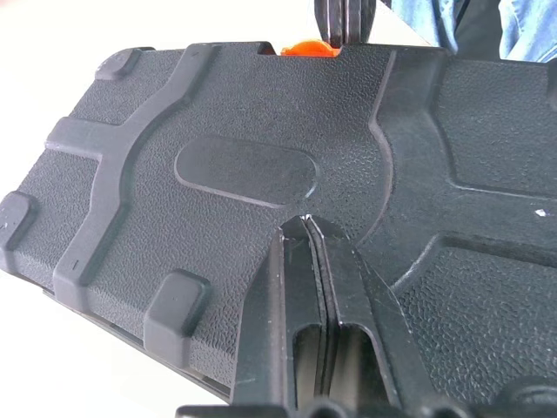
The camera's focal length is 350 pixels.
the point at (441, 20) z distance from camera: 19 inches
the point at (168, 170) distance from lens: 5 inches
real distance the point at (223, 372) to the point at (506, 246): 3 inches
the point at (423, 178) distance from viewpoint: 4 inches
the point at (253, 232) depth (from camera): 4 inches
